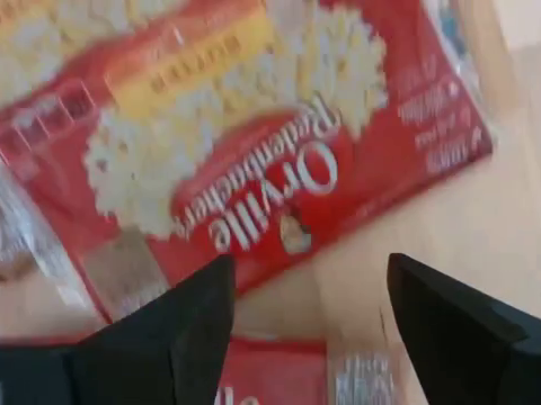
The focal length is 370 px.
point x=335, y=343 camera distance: 5.4 in
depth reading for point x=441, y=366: 3.0 in
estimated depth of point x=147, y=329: 2.4 in
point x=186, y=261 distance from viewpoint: 5.1 in
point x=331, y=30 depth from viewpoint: 4.9 in
